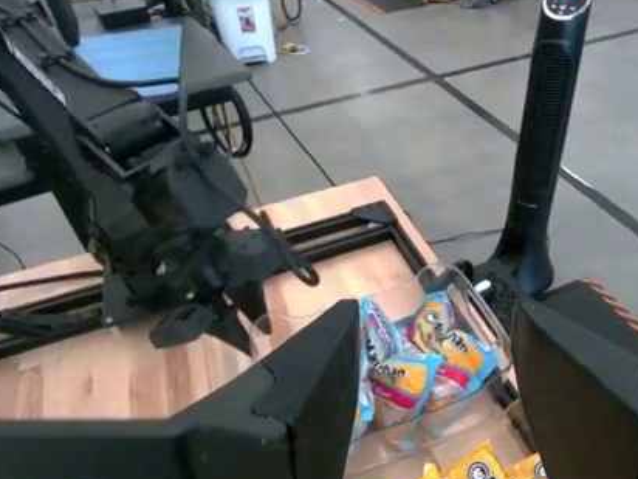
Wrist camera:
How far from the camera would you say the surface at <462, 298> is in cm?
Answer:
59.6cm
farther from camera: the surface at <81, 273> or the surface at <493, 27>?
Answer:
The surface at <493, 27>
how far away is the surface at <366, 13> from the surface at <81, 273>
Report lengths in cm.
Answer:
420.4cm
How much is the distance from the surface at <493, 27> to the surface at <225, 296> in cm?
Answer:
402.2cm
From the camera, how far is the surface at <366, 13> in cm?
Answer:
440.2cm
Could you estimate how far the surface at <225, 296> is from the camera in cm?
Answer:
52.8cm
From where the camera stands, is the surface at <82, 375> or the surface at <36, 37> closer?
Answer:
The surface at <36, 37>
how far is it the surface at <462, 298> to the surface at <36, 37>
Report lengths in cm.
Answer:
51.5cm
